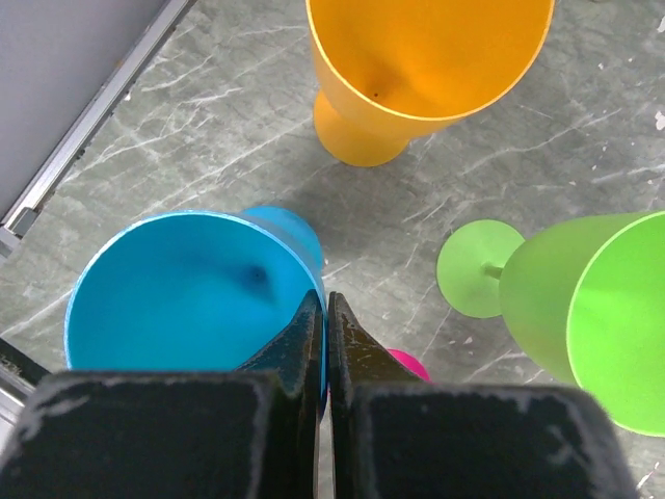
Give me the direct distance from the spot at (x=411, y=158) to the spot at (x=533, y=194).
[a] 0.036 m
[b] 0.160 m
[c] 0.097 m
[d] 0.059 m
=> [c]
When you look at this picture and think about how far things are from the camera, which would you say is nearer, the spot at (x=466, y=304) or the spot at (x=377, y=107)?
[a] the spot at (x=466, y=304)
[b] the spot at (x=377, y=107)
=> [b]
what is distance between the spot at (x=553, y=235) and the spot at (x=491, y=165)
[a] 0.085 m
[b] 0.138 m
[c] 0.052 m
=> [b]
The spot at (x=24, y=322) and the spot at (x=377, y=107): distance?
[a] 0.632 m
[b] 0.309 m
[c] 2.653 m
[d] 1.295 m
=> [b]
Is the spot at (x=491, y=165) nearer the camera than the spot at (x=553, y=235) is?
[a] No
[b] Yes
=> [a]
